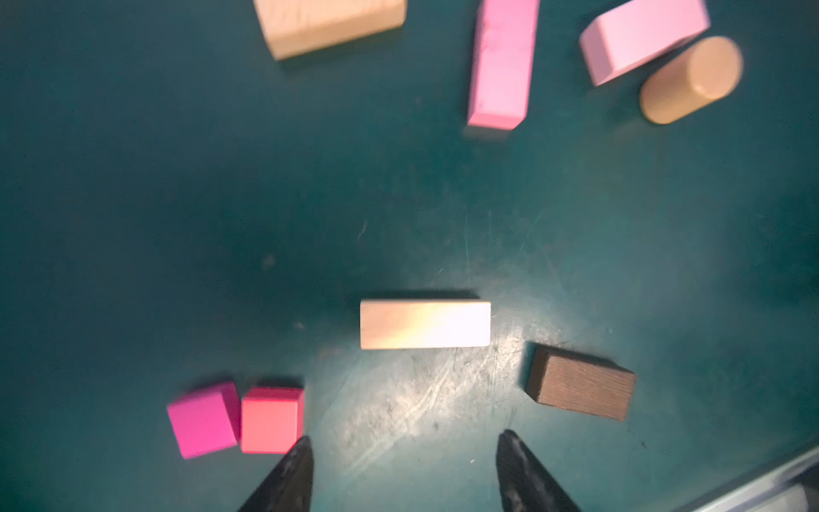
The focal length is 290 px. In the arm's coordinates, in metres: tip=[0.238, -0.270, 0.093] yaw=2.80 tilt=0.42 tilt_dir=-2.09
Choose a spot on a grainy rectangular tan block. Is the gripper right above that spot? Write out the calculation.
Grainy rectangular tan block: at (399, 324)
Spot straight below the gripper: (391, 357)
Offset right in the picture ≈ 0.004 m
Offset up in the picture ≈ 0.023 m
Picture right, in the arm's axes = (cos(yaw), sin(yaw)) = (cos(2.80), sin(2.80)) = (-0.942, 0.335)
Picture up, in the arm's axes = (-sin(yaw), cos(yaw)) = (-0.335, -0.942)
Move = offset right * picture right + offset up * picture up = 0.004 * (-0.942, 0.335) + 0.023 * (-0.335, -0.942) = (-0.011, -0.020) m
Goal = tip + move = (0.238, -0.270) + (-0.011, -0.020) = (0.227, -0.290) m
Distance to move = sqrt((-0.011)^2 + (-0.020)^2) = 0.023 m
Lined up (within 0.02 m)? 0.023 >= 0.02, so no
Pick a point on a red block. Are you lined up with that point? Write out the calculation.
Red block: at (271, 406)
Spot straight below the gripper: (391, 357)
Offset right in the picture ≈ -0.067 m
Offset up in the picture ≈ -0.018 m
Picture right, in the arm's axes = (cos(yaw), sin(yaw)) = (cos(2.80), sin(2.80)) = (-0.942, 0.335)
Picture up, in the arm's axes = (-sin(yaw), cos(yaw)) = (-0.335, -0.942)
Move = offset right * picture right + offset up * picture up = -0.067 * (-0.942, 0.335) + (-0.018) * (-0.335, -0.942) = (0.069, -0.005) m
Goal = tip + move = (0.238, -0.270) + (0.069, -0.005) = (0.307, -0.275) m
Distance to move = sqrt(0.069^2 + (-0.005)^2) = 0.069 m
Lined up (within 0.02 m)? 0.069 >= 0.02, so no
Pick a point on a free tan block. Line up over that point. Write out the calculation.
Free tan block: at (303, 25)
Spot straight below the gripper: (391, 357)
Offset right in the picture ≈ -0.043 m
Offset up in the picture ≈ 0.167 m
Picture right, in the arm's axes = (cos(yaw), sin(yaw)) = (cos(2.80), sin(2.80)) = (-0.942, 0.335)
Picture up, in the arm's axes = (-sin(yaw), cos(yaw)) = (-0.335, -0.942)
Move = offset right * picture right + offset up * picture up = -0.043 * (-0.942, 0.335) + 0.167 * (-0.335, -0.942) = (-0.015, -0.172) m
Goal = tip + move = (0.238, -0.270) + (-0.015, -0.172) = (0.223, -0.442) m
Distance to move = sqrt((-0.015)^2 + (-0.172)^2) = 0.173 m
Lined up to begin with (within 0.02 m)? 0.173 >= 0.02, so no
